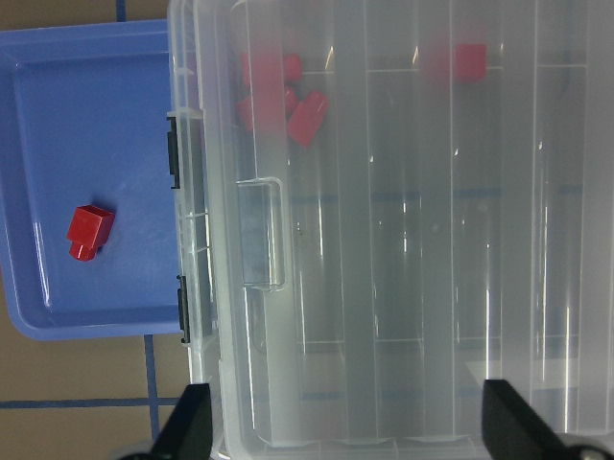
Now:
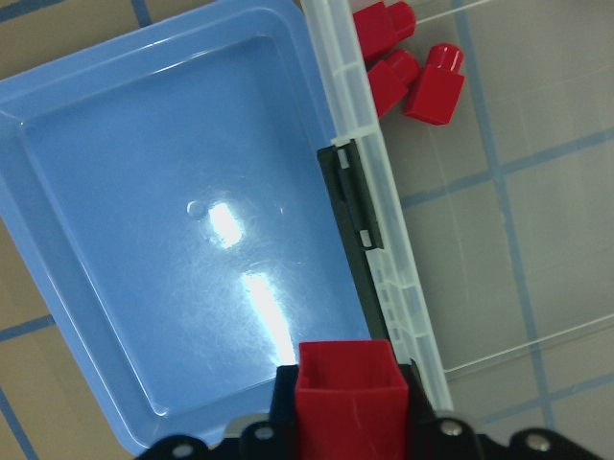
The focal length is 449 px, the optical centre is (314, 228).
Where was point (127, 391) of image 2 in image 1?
[26, 277]
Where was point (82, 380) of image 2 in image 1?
out of view
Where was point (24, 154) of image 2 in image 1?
[11, 85]
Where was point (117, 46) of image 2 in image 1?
[93, 31]
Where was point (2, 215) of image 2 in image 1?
out of view
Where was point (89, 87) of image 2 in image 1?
[67, 52]
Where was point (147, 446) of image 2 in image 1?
[26, 321]
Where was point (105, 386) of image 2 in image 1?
[11, 266]
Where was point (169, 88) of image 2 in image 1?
[121, 68]
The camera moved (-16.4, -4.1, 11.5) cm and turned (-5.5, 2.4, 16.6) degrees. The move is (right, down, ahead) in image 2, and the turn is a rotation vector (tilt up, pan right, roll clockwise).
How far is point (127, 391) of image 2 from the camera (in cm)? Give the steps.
In image 1: (26, 277)
Lens distortion: small
Corrected for the turn = (26, 277) rotated by (5.5, -2.4, -16.6) degrees = (24, 319)
Disparity in x = 24 - 127 = -103 px
Pixels from centre = 24 - 314 = -290 px
Depth = (focal length * move right - pixels from centre * move ahead) / disparity = (449 * (-16.4) - (-290) * 11.5) / (-103) = (-7363.6 - (-3335)) / (-103) = -4028.6 / (-103) = 39.1 cm
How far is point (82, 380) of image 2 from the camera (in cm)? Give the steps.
In image 1: out of view, so can't triangulate
Depth: about 41.0 cm
